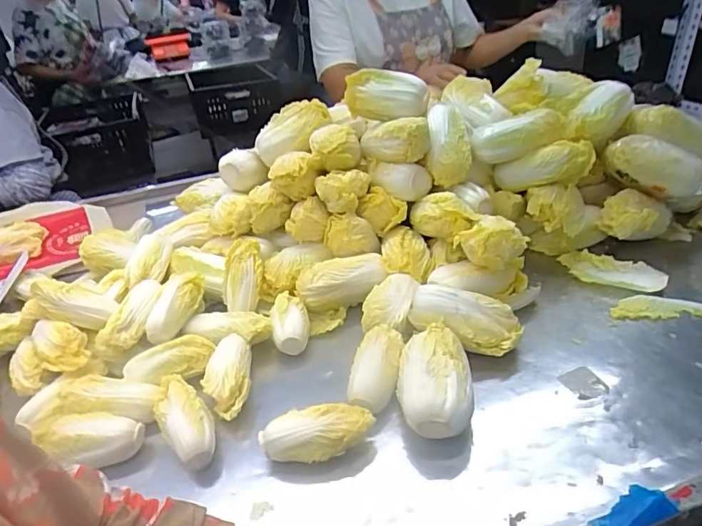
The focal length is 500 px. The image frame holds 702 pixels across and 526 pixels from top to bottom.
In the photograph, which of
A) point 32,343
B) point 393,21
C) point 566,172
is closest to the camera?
point 32,343

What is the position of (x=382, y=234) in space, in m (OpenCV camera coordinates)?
(0.049, -0.045, 0.783)

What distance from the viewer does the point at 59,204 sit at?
1.148 m

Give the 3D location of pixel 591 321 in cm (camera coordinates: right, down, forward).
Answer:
(32.4, 8.0, 67.4)

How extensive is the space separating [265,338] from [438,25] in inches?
35.64

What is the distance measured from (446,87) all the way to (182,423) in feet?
2.314

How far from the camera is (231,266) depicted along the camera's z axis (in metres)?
0.732

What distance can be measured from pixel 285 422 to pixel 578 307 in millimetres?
445

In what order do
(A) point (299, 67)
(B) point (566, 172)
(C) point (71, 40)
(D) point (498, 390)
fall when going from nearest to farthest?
(D) point (498, 390)
(B) point (566, 172)
(C) point (71, 40)
(A) point (299, 67)

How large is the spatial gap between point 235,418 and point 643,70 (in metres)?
1.579

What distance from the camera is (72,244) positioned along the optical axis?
1.049 metres

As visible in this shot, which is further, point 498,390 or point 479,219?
point 479,219

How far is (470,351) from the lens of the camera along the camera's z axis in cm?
62.0

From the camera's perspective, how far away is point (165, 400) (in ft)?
1.864

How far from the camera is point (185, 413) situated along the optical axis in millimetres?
527

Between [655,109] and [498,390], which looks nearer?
[498,390]

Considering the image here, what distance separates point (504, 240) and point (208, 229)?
48.1 cm

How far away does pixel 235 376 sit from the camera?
1.905 ft

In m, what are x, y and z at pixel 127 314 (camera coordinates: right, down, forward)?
(-0.296, 0.068, 0.660)

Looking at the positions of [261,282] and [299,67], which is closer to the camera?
[261,282]

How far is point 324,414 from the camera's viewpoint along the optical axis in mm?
518

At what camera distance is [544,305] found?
716 mm

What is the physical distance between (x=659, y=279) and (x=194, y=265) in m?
0.670
